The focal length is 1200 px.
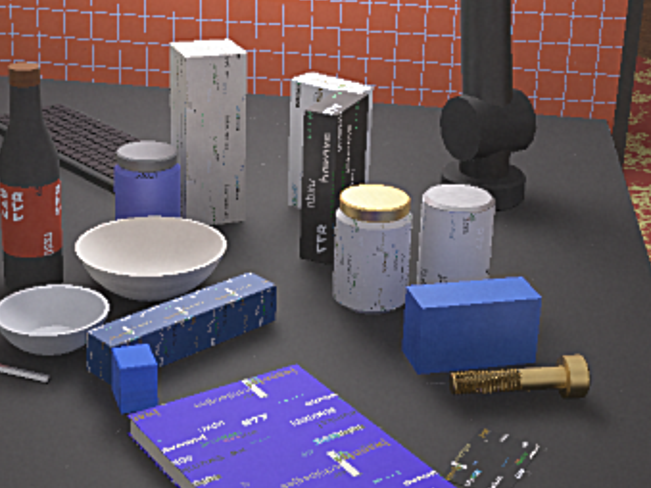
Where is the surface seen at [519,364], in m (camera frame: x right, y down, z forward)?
(0.182, 0.112, 1.133)

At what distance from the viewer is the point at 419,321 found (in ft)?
3.58

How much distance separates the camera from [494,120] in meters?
1.45

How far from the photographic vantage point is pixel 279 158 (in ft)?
5.39

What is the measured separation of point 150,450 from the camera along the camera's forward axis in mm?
970

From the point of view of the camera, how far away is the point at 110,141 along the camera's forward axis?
163.4 centimetres

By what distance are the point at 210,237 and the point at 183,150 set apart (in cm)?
14.3

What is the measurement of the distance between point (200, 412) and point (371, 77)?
992 mm

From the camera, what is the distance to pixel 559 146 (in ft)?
5.69

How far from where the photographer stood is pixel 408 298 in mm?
1120

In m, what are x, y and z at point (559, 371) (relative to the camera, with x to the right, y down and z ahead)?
(0.207, 0.112, 1.065)

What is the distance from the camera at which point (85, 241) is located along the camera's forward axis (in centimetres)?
125.2

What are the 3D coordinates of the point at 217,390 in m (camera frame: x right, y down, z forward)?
(-0.091, 0.125, 1.033)

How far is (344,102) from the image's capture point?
129.8 centimetres
